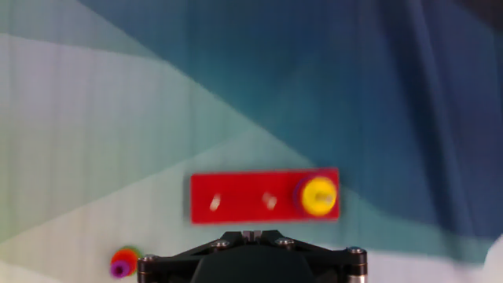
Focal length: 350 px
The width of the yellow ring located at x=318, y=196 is 41mm.
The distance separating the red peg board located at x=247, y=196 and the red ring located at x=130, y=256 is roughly 150mm.
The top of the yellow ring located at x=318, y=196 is 43mm above the work surface.
